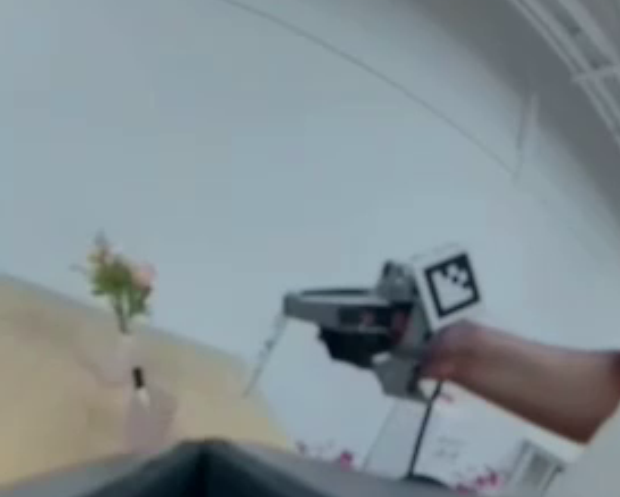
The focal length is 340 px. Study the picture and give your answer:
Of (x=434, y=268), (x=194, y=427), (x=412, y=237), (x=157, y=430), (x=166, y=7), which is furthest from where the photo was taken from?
(x=412, y=237)

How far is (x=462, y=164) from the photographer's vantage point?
1.805 meters

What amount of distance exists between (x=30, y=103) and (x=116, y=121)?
0.371 m

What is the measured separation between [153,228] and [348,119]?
0.966m

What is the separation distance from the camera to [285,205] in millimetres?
1405

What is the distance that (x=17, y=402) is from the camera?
1.283 ft

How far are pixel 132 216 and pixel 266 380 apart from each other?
0.864m

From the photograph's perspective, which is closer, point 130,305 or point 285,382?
point 130,305

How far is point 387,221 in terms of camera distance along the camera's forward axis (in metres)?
1.605

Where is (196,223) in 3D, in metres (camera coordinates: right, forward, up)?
(-0.427, 1.260, 0.101)

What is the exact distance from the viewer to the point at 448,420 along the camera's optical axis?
144.3 cm

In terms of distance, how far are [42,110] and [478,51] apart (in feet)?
7.528

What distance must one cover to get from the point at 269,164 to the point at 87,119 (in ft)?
2.446

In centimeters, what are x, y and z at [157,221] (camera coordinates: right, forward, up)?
(-56.4, 120.0, 11.1)

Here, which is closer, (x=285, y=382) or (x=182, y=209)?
(x=182, y=209)

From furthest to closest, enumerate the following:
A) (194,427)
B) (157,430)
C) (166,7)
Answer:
(166,7) → (194,427) → (157,430)

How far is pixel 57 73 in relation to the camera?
40.51 inches

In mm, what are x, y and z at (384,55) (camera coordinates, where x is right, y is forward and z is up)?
(401, 1624, 928)

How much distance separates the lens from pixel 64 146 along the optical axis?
1.051m

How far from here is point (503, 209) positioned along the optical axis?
1.937m

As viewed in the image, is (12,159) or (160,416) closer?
(160,416)

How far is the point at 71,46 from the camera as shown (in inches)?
41.21

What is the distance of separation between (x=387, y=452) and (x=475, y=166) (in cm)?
150.0
